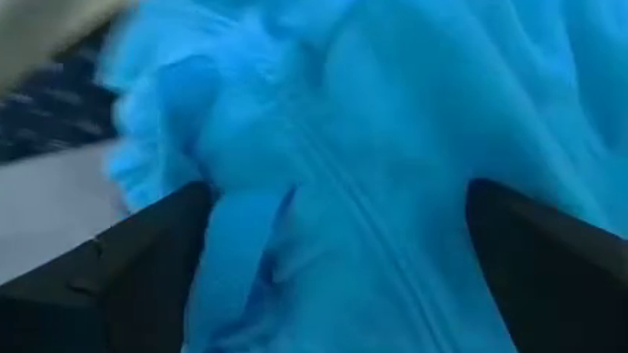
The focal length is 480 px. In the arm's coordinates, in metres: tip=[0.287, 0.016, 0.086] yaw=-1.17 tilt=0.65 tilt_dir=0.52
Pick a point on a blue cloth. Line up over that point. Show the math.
Blue cloth: at (387, 103)
Spot straight below the gripper: (345, 204)
Offset right in the image: about 0.010 m
Offset up in the image: about 0.020 m
Image right, in the arm's axes = (cos(yaw), sin(yaw)) = (cos(-1.17), sin(-1.17)) = (0.390, -0.921)
Image up, in the arm's axes = (-sin(yaw), cos(yaw)) = (0.921, 0.390)
Move = offset right * image right + offset up * image up = 0.010 * (0.390, -0.921) + 0.020 * (0.921, 0.390) = (0.022, -0.001) m
New position = tip + move = (0.287, 0.016) + (0.022, -0.001) = (0.309, 0.015) m
Distance to move = sqrt(0.022^2 + (-0.001)^2) = 0.022 m
Lined up to begin with (within 0.02 m)? 0.022 >= 0.02, so no
